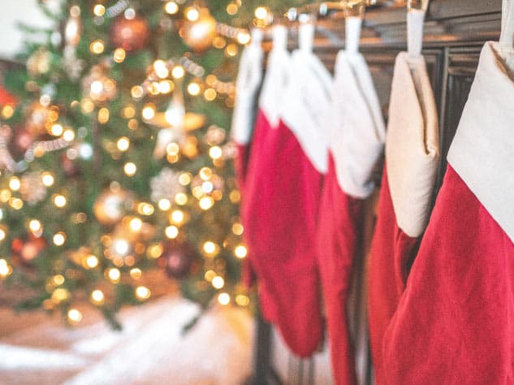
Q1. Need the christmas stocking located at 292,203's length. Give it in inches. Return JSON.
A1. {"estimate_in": 17.0}

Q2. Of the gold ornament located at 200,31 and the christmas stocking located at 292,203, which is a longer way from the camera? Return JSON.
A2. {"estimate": "gold ornament"}

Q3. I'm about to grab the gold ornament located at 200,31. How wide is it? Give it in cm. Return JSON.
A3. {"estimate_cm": 7.0}

